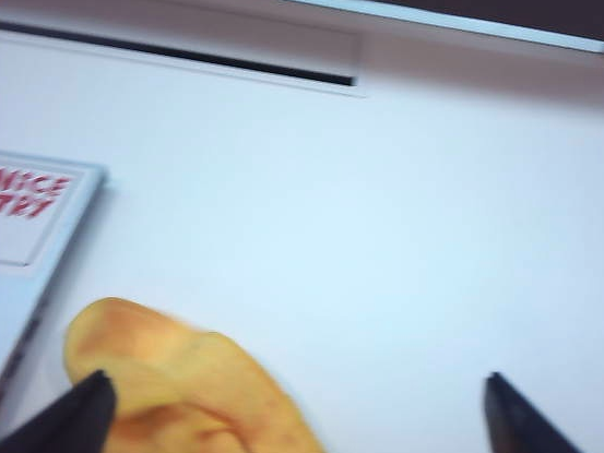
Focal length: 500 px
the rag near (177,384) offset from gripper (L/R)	Left by 75 mm.
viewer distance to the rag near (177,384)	242 mm.
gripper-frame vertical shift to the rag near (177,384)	Down by 123 mm.
